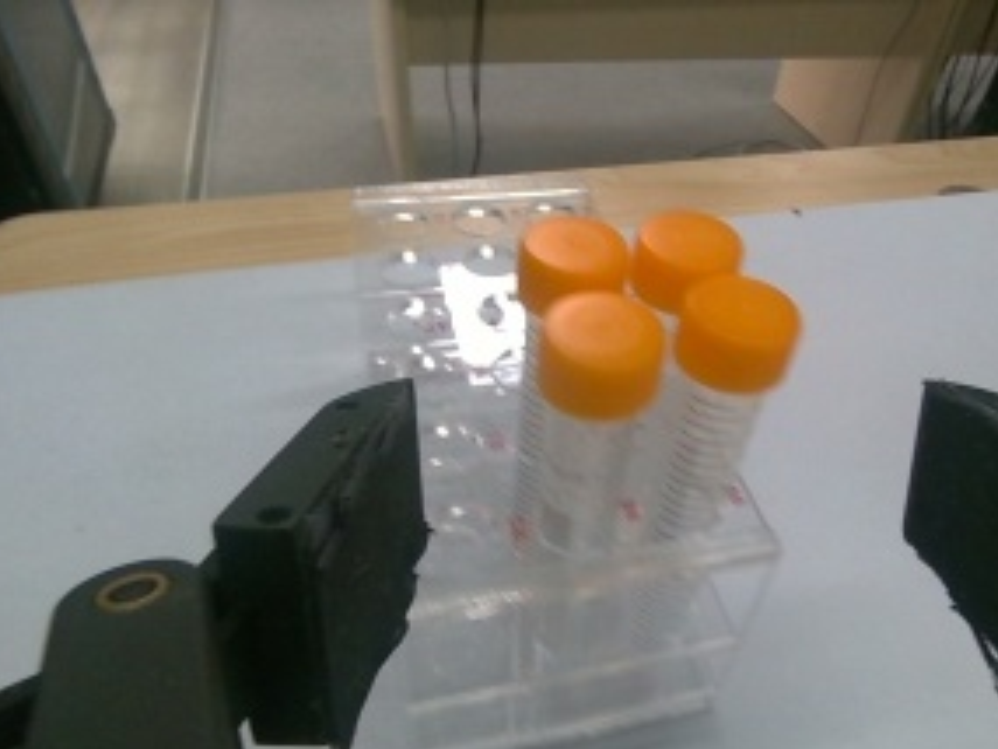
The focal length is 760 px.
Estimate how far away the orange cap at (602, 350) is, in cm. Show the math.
True span ≈ 2.1 cm
Opposite edges: (602, 295), (602, 418)
Span in the image = 418 - 295 = 123 px
Distance from the camera = focal length × true span / span in the image = 760 × 2.1 / 123 = 13.0 cm
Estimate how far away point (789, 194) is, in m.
0.456
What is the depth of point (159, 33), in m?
2.275
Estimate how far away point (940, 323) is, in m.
0.341
